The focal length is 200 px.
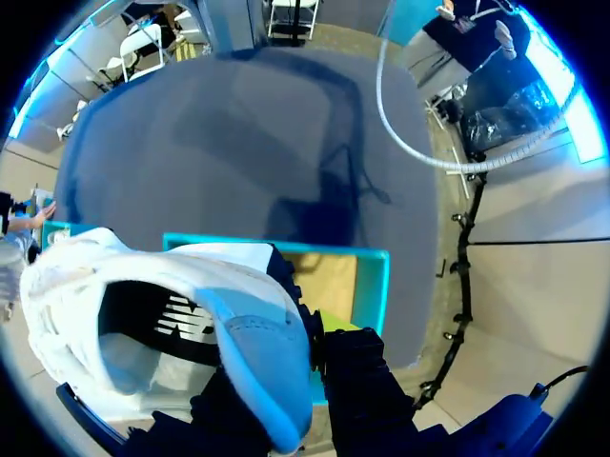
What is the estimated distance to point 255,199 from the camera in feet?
1.417

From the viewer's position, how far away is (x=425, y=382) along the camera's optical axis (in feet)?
3.988

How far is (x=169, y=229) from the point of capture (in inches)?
16.34

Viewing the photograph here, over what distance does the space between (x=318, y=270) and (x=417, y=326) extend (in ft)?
1.075

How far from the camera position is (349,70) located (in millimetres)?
467

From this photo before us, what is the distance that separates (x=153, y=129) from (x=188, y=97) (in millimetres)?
141

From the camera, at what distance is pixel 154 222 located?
0.413m

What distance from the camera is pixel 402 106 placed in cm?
47.6

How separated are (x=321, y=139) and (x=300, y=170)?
0.326 feet

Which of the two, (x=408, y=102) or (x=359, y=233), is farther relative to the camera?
(x=408, y=102)

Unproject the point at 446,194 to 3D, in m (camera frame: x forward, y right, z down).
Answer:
(1.302, 1.150, -0.308)

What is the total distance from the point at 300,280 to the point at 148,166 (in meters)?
0.516

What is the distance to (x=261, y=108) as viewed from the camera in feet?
1.454

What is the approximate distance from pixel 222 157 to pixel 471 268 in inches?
66.91

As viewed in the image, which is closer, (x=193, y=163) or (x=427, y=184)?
(x=193, y=163)

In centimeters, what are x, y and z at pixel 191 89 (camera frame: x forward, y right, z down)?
(43.3, -34.9, -44.8)

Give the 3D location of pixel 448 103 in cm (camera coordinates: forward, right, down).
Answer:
(124.7, 139.3, -124.6)

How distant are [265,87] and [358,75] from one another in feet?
0.955

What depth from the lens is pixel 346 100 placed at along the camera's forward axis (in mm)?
460

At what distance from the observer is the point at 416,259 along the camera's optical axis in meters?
0.449
